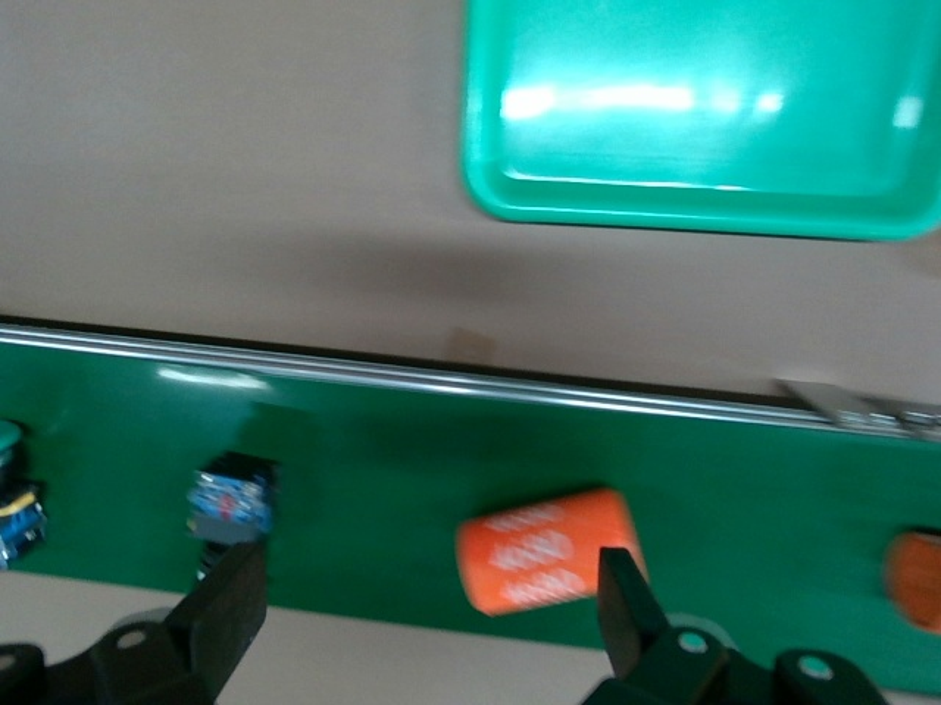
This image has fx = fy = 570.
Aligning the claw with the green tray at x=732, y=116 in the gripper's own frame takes 0.15 metres to the right and 0.17 metres up.
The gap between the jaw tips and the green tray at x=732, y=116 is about 0.28 metres.
